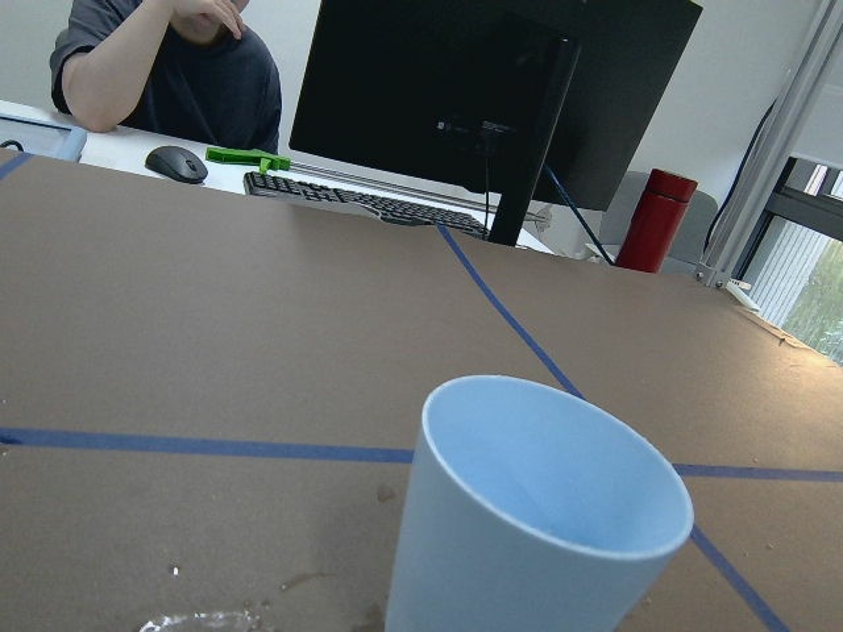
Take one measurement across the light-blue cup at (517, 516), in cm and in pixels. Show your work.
Physical size ≈ 6.8 cm
Edge pixels: (407, 496), (679, 546)
Size in the image = √((679 − 407)² + (546 − 496)²) = 277 px
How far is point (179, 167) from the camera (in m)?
0.93
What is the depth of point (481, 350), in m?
0.42
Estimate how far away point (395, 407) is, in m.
0.33
